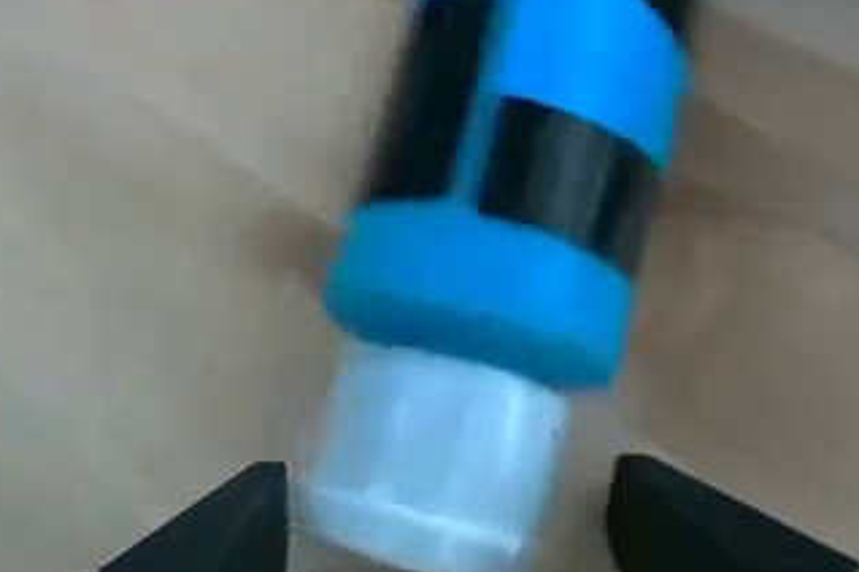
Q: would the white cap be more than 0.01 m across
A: Yes
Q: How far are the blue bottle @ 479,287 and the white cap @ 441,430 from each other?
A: 0.015 m
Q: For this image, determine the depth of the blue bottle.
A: 0.086 m
